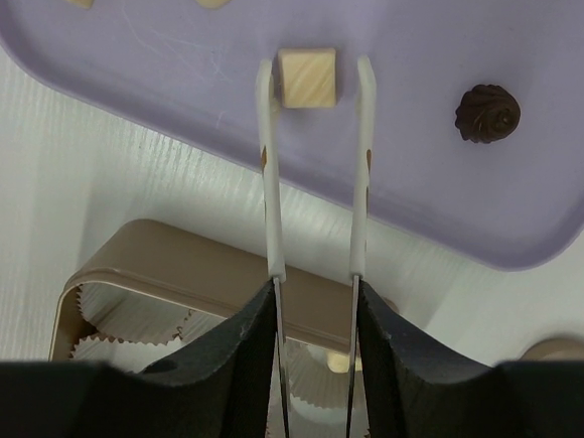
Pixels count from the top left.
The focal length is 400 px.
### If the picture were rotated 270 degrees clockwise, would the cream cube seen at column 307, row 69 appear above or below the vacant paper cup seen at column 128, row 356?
above

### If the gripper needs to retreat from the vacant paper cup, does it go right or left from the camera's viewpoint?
right

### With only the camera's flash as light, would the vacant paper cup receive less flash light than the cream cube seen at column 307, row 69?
yes

